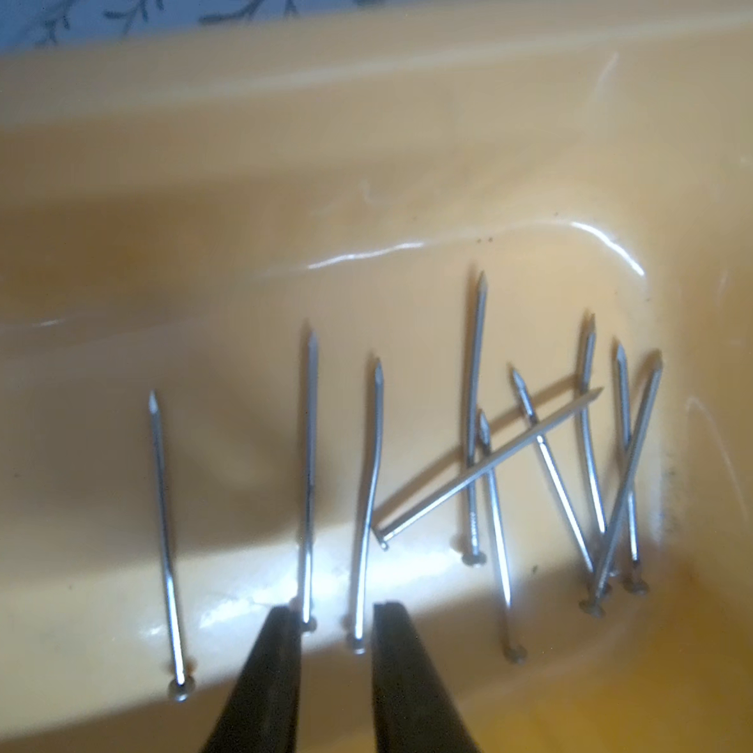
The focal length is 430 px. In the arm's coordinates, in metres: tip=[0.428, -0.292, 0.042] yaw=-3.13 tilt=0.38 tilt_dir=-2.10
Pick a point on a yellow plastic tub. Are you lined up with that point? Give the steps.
Yellow plastic tub: at (333, 216)
Where the gripper would land: (315, 572)
Offset right in the picture ≈ 0.004 m
Offset up in the picture ≈ 0.085 m
Picture right, in the arm's axes = (cos(yaw), sin(yaw)) = (cos(-3.13), sin(-3.13)) = (-1.000, -0.012)
Picture up, in the arm's axes = (-sin(yaw), cos(yaw)) = (0.012, -1.000)
Move = offset right × picture right + offset up × picture up = 0.004 × (-1.000, -0.012) + 0.085 × (0.012, -1.000) = (-0.003, -0.085) m
Target = tip + move = (0.428, -0.292) + (-0.003, -0.085) = (0.425, -0.377) m
Distance to move = √((-0.003)² + (-0.085)²) = 0.085 m
Lined up (within 0.02 m)? 0.085 ≥ 0.02, so no
